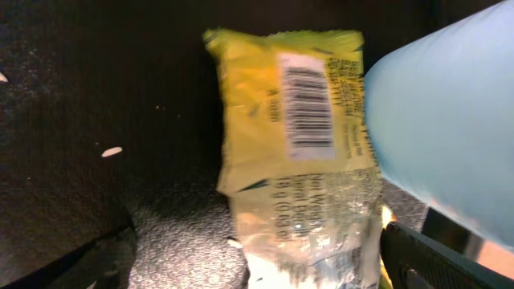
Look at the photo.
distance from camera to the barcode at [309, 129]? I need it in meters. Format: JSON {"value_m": 0.081}
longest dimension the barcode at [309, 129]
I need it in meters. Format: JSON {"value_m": 0.032}
